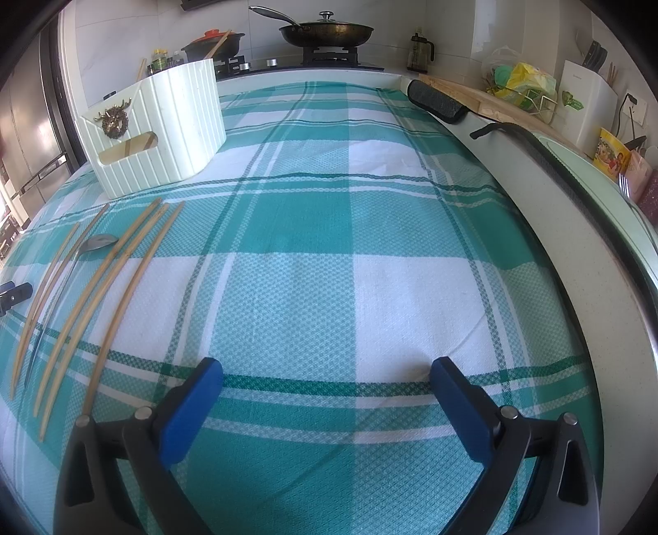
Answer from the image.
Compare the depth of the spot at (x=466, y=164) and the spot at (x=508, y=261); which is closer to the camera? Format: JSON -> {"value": "spot at (x=508, y=261)"}
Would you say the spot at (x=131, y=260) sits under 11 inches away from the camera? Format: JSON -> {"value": true}
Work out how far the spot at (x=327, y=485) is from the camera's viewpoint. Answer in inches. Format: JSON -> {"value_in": 3.1}
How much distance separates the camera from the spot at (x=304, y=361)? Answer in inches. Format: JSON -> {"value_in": 4.4}
